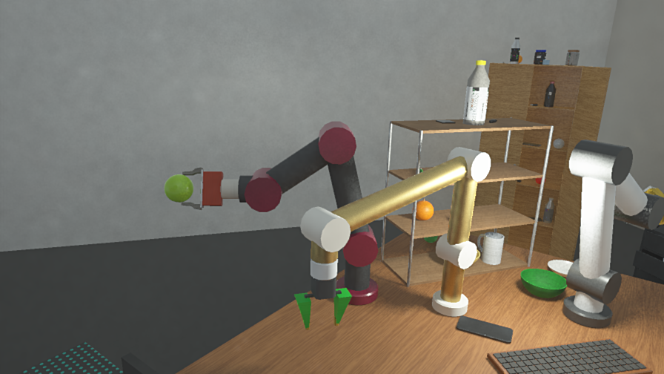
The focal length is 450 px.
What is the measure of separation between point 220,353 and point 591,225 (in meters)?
1.00

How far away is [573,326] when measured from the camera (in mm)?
1250

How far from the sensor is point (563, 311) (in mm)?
1307

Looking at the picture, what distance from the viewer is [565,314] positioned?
1.30 meters

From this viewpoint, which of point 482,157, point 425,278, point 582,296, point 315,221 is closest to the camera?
point 315,221

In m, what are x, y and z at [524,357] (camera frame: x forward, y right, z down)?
(1.090, 0.469, 0.415)

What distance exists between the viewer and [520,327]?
48.80 inches

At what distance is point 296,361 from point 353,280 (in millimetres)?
328

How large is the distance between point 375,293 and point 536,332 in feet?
1.48

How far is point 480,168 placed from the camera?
1.17m

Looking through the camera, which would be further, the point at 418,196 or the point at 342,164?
the point at 342,164

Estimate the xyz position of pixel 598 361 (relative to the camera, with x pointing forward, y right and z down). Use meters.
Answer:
(1.084, 0.646, 0.422)

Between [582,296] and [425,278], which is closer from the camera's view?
[582,296]

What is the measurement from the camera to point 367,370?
1.05 m

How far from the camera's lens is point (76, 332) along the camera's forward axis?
7.959 ft

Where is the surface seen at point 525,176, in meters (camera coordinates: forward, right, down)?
(1.483, 0.641, -0.033)

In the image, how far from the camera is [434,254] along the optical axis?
5.459 feet

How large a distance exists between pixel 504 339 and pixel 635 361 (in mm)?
300

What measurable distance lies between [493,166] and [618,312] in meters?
0.59

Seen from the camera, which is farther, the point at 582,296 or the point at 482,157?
the point at 582,296

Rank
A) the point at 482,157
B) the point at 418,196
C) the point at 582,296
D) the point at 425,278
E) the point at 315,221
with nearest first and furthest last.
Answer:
the point at 315,221, the point at 418,196, the point at 482,157, the point at 582,296, the point at 425,278

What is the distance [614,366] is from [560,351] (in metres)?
0.12

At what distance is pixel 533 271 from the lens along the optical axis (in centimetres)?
147.3
